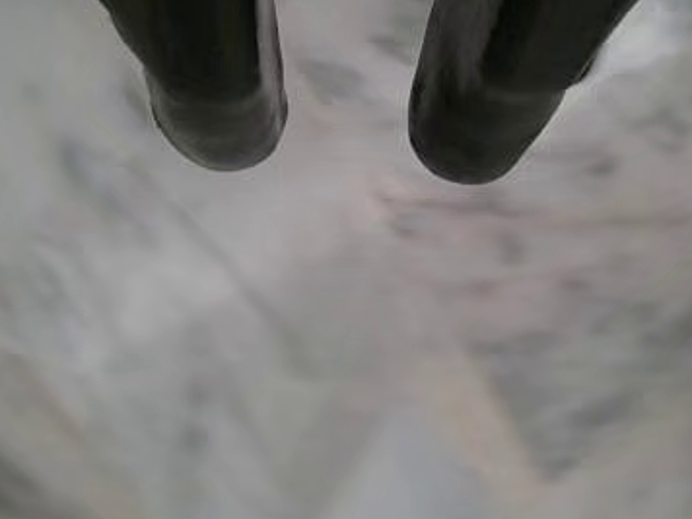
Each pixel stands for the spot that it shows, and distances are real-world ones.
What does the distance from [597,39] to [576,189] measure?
2.147 feet

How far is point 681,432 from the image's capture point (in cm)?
81.8

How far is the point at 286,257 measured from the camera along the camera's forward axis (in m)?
0.662

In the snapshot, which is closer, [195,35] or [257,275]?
[195,35]

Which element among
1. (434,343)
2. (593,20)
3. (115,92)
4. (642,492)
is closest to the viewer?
(593,20)

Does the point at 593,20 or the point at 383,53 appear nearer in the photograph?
the point at 593,20

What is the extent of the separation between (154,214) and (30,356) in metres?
0.165

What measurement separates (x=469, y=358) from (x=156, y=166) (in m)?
0.326

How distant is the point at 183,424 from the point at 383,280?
0.713 feet

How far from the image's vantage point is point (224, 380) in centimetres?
68.3

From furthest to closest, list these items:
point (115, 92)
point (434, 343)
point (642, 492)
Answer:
point (642, 492)
point (434, 343)
point (115, 92)

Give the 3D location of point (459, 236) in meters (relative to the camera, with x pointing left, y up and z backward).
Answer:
(-0.099, 0.021, -0.680)

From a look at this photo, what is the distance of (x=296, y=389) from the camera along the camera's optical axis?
27.31 inches

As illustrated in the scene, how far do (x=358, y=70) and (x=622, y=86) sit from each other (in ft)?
0.776

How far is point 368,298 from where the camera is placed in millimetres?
680

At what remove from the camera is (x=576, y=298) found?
0.725 metres

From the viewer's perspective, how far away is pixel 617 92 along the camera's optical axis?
2.205 ft

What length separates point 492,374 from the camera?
72.5 cm

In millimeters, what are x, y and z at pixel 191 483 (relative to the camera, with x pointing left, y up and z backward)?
(141, -202, -718)

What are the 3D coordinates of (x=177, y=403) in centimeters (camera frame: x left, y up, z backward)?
(14.7, -12.5, -68.6)

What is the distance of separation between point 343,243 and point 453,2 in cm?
59.1

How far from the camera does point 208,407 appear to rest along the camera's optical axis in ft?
2.261

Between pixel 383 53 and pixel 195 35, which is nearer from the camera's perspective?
pixel 195 35
